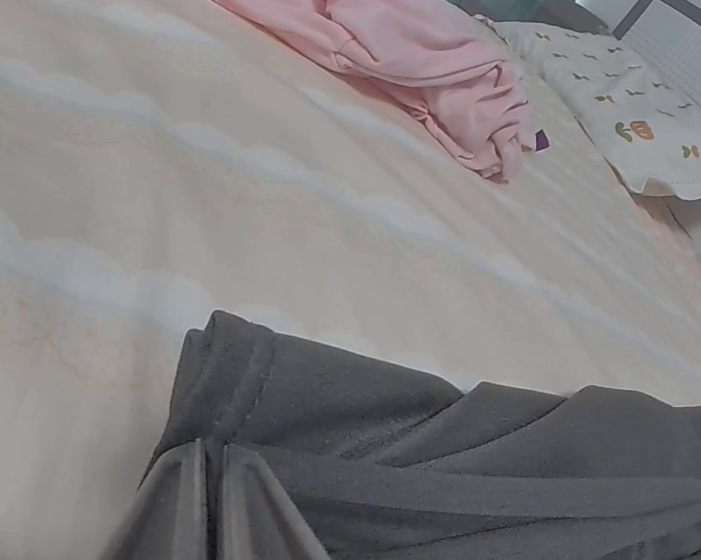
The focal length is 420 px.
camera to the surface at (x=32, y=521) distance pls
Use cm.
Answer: 6.1 centimetres
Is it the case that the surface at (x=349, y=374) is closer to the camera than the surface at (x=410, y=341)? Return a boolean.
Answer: true
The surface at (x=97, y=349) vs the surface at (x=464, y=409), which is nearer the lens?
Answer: the surface at (x=97, y=349)
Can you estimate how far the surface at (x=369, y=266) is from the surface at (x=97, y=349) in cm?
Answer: 10.4 centimetres
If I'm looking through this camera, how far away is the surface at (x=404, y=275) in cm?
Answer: 17.6 centimetres
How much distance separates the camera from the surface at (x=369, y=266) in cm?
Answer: 16.5 centimetres
